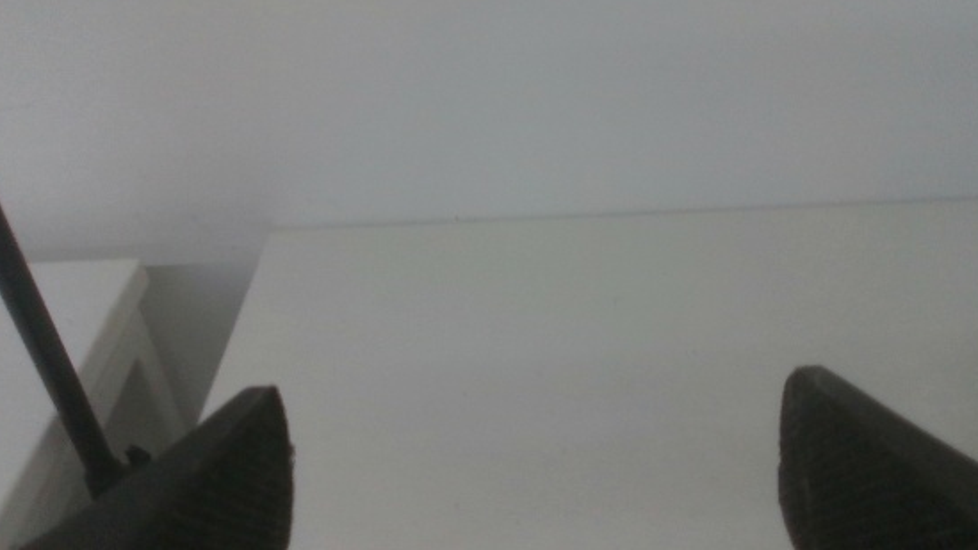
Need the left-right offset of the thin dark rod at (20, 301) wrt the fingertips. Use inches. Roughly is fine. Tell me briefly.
It comes to 11 in left.
